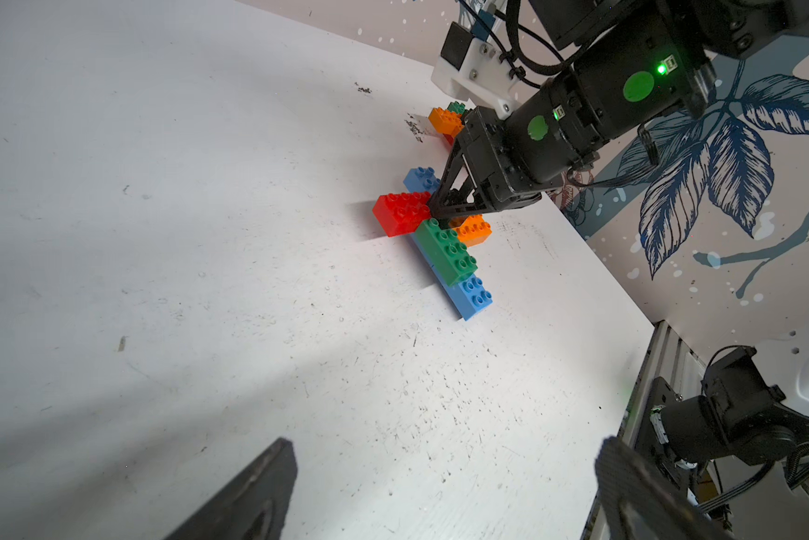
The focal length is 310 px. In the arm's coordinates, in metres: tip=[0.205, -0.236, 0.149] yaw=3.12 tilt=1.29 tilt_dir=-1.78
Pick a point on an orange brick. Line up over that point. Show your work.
Orange brick: at (473, 231)
Where the gripper would land: (318, 518)
Gap right in the picture ≈ 0.094 m
Gap up in the picture ≈ 0.248 m
Picture right, in the arm's axes = (cos(yaw), sin(yaw)) = (cos(3.12), sin(3.12)) = (-1.000, 0.022)
Picture up, in the arm's axes = (-sin(yaw), cos(yaw)) = (-0.022, -1.000)
Move = gap right × picture right + gap up × picture up = 0.094 × (-1.000, 0.022) + 0.248 × (-0.022, -1.000) = (-0.099, -0.246) m
Goal = tip + move = (0.205, -0.236) + (-0.099, -0.246) = (0.106, -0.482) m
Length of the move = √((-0.099)² + (-0.246)²) = 0.265 m
Lined up before the move (within 0.02 m)? 0.265 ≥ 0.02, so no
